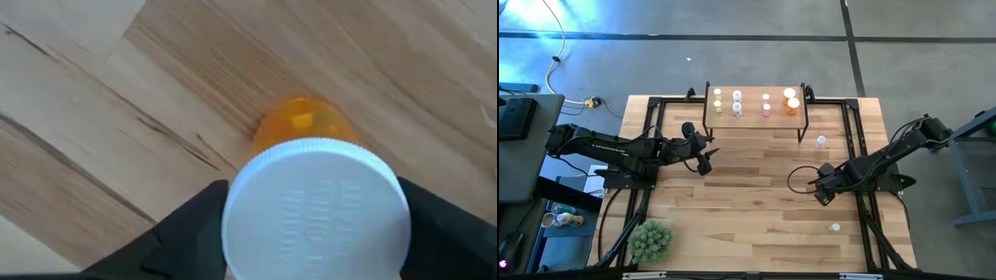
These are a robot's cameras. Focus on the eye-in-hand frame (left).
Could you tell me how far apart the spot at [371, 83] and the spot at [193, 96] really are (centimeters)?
Around 6.8 cm, point to point.
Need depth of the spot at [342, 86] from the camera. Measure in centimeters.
Somewhere near 14.1 cm.
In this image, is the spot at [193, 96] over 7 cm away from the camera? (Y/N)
Y
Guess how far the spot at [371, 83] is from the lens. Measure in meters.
Estimated at 0.140 m.
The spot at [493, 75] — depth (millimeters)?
The spot at [493, 75] sits about 134 mm away.
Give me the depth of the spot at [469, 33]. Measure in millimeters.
Close to 130 mm.
